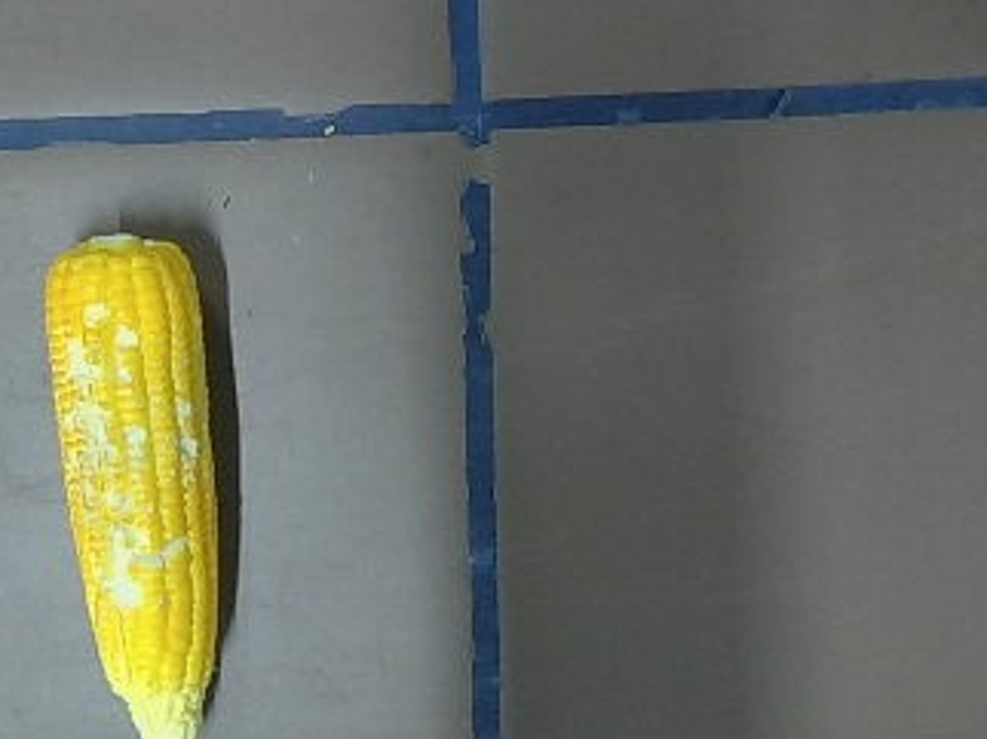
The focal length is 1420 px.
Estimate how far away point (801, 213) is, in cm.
48.2
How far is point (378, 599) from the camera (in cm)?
51.0
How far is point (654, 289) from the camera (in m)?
0.487
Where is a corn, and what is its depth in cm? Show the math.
Position in the image: (127, 341)
Endpoints: (67, 509), (214, 495)
Span in the image = √((214 − 67)² + (509 − 495)²) = 148 px
Physical span ≈ 4.8 cm
Depth = focal length × physical span ÷ span in the image = 1420 × 4.8 ÷ 148 = 46.1 cm
